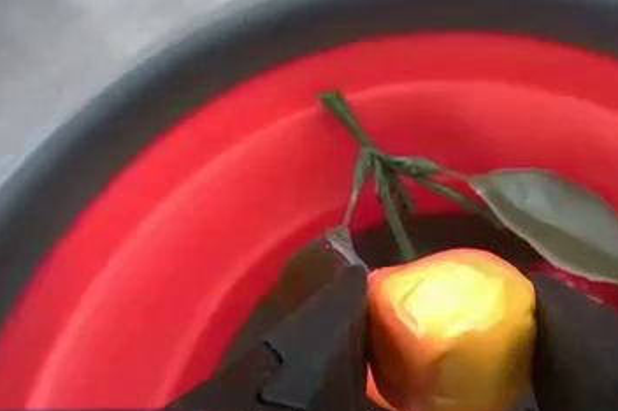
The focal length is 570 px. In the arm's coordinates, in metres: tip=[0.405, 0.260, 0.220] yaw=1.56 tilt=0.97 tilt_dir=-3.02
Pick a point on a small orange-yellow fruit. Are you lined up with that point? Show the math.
Small orange-yellow fruit: pixel (453, 339)
Spot straight below the gripper: (447, 294)
Error right in the picture ≈ 0.002 m
Error up in the picture ≈ -0.015 m
Picture right, in the arm's axes = (cos(yaw), sin(yaw)) = (cos(1.56), sin(1.56)) = (0.011, 1.000)
Picture up, in the arm's axes = (-sin(yaw), cos(yaw)) = (-1.000, 0.011)
Move = error right × picture right + error up × picture up = 0.002 × (0.011, 1.000) + (-0.015) × (-1.000, 0.011) = (0.015, 0.002) m
Target = tip + move = (0.405, 0.260) + (0.015, 0.002) = (0.420, 0.262) m
Distance to move = √(0.015² + 0.002²) = 0.015 m
Lined up (within 0.02 m)? 0.015 < 0.02, so yes
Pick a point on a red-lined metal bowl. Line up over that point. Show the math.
Red-lined metal bowl: pixel (353, 4)
Spot straight below the gripper: (447, 294)
Error right in the picture ≈ -0.016 m
Error up in the picture ≈ 0.064 m
Picture right, in the arm's axes = (cos(yaw), sin(yaw)) = (cos(1.56), sin(1.56)) = (0.011, 1.000)
Picture up, in the arm's axes = (-sin(yaw), cos(yaw)) = (-1.000, 0.011)
Move = error right × picture right + error up × picture up = -0.016 × (0.011, 1.000) + 0.064 × (-1.000, 0.011) = (-0.064, -0.015) m
Target = tip + move = (0.405, 0.260) + (-0.064, -0.015) = (0.341, 0.245) m
Distance to move = √((-0.064)² + (-0.015)²) = 0.066 m
Lined up already (within 0.02 m)? 0.066 ≥ 0.02, so no
